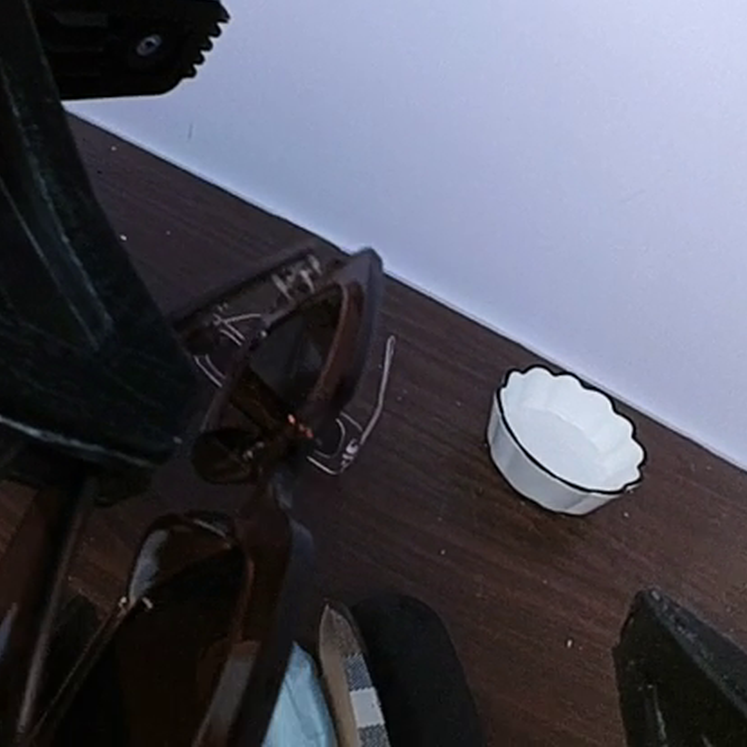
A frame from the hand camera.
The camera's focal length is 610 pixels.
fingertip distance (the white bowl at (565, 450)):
44.1 centimetres
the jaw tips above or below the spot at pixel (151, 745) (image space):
above
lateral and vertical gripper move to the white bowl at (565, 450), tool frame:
right 17.9 centimetres; down 21.9 centimetres
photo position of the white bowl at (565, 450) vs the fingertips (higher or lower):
higher
